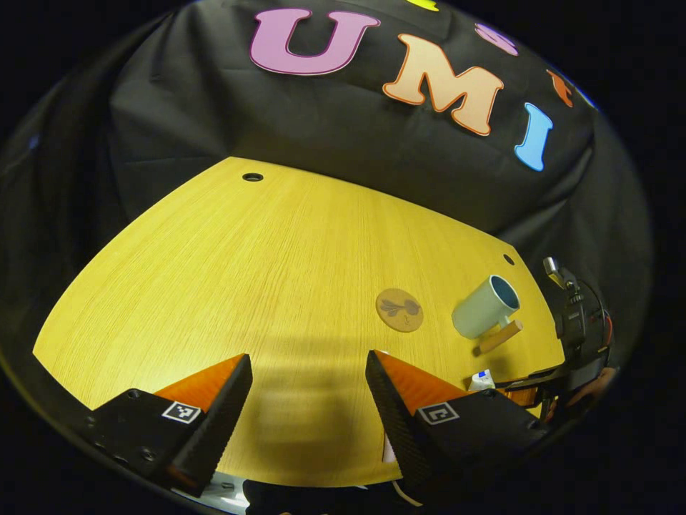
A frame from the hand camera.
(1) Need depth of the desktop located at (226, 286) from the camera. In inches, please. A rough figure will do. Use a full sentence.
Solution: From the lens, the desktop located at (226, 286) is about 11 in away.
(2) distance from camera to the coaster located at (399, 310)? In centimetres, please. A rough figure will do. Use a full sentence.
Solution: From the viewpoint of this photo, the coaster located at (399, 310) is 34 cm away.
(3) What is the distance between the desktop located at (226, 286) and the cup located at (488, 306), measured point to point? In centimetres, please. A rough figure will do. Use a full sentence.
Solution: Taking depth into account, the desktop located at (226, 286) and the cup located at (488, 306) are 38 cm apart.
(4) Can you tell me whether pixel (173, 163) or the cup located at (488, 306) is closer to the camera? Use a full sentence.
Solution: Of pixel (173, 163) and the cup located at (488, 306), the camera is closer to the cup located at (488, 306).
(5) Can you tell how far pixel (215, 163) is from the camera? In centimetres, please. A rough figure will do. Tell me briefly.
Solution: Along the camera's viewing axis, pixel (215, 163) is 60 cm out.
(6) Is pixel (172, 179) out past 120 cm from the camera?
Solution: no
